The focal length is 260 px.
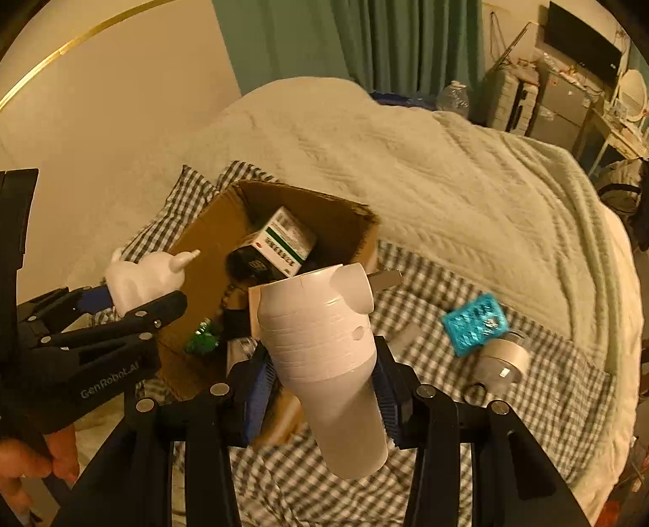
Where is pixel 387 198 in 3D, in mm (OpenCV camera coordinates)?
(112, -115, 440)

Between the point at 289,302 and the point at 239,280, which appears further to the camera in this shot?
the point at 239,280

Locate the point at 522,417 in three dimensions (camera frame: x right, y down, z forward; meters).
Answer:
(0.296, 0.223, 0.245)

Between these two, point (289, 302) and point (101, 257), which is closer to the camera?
point (289, 302)

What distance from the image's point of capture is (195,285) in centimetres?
32.8

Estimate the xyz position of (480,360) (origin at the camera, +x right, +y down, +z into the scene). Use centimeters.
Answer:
(21.7, 13.3, 29.3)

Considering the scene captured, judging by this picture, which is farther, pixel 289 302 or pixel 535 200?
pixel 535 200

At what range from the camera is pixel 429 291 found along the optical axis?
36.6 cm

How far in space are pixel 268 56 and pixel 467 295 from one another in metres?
1.104

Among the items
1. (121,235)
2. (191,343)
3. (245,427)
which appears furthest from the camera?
(121,235)

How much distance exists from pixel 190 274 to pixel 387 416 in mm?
320

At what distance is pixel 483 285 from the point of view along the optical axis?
340 mm

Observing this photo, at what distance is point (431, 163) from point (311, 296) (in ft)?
1.651

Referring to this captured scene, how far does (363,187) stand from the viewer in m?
0.460

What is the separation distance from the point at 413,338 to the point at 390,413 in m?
0.292

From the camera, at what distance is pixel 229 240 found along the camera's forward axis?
37.2 cm

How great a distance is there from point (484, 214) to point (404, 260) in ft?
0.607

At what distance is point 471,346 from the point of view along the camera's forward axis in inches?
12.47

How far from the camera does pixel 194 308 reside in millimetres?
327

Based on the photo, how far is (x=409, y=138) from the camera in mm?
514

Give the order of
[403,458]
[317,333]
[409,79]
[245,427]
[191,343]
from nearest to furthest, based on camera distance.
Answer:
[245,427] → [317,333] → [403,458] → [191,343] → [409,79]

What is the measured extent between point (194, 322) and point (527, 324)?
1.618 feet

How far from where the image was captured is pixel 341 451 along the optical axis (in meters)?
0.099
